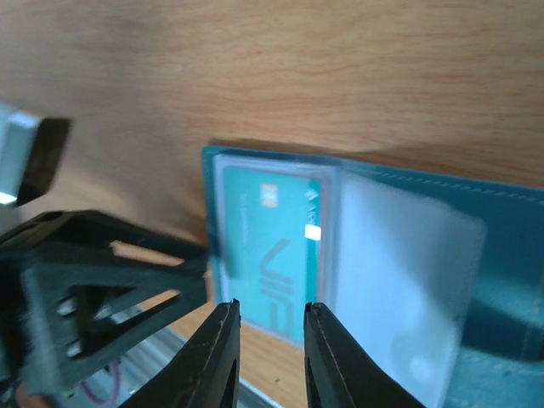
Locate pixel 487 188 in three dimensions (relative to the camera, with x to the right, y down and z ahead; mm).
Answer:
(72, -4, 110)

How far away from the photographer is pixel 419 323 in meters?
0.130

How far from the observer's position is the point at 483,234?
0.111m

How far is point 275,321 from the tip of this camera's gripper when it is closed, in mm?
84

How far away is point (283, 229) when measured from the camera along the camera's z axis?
0.507ft

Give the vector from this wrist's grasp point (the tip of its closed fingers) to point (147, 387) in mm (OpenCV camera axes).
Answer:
(-21, -3, -41)

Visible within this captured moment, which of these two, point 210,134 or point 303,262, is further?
point 210,134

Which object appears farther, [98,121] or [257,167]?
[98,121]

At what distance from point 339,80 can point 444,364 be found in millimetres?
119

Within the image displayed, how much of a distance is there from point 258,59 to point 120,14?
0.378 ft

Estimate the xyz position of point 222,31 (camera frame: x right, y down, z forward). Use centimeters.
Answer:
(-2.3, -8.3, 16.2)

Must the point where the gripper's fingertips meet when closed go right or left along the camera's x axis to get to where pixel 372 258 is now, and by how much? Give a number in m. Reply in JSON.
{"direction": "right", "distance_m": 0.041}

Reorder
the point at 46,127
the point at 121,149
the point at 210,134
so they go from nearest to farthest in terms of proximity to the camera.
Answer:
the point at 46,127, the point at 210,134, the point at 121,149

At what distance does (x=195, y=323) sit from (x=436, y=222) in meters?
0.196

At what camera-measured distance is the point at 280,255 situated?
0.160m

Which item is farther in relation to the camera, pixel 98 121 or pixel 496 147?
pixel 98 121

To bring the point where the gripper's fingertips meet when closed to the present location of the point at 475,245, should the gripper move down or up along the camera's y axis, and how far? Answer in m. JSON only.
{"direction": "up", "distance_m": 0.019}

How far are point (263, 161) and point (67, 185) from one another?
0.265m

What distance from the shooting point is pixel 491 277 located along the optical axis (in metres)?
0.113

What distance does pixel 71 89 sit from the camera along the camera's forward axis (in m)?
0.271

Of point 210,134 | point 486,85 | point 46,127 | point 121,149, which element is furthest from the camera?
point 121,149

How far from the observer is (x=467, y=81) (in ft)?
0.353

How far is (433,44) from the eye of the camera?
0.363 feet

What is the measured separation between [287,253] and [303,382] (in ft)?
0.300

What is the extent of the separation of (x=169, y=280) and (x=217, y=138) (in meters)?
0.079

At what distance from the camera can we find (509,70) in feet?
0.329

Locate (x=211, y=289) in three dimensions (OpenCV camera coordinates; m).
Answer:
(-0.039, 0.058, 0.222)
